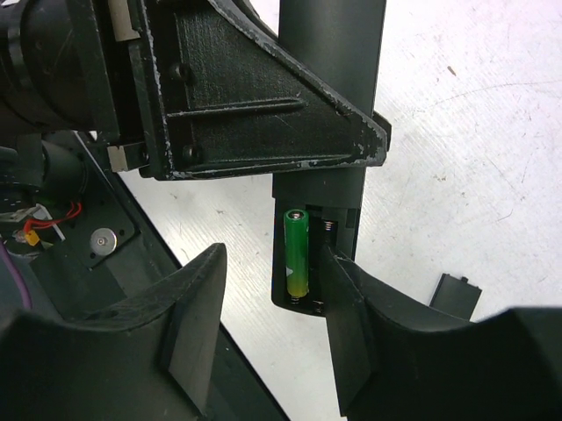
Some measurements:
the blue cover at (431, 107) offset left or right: Blue cover not visible.
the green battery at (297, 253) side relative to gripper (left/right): Right.
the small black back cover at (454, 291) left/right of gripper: Right.
